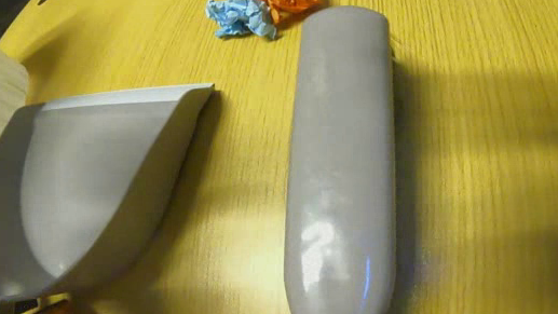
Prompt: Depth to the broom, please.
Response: 0.108 m or so.

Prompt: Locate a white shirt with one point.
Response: I can't spot any white shirt.

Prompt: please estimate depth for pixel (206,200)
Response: Around 0.183 m.

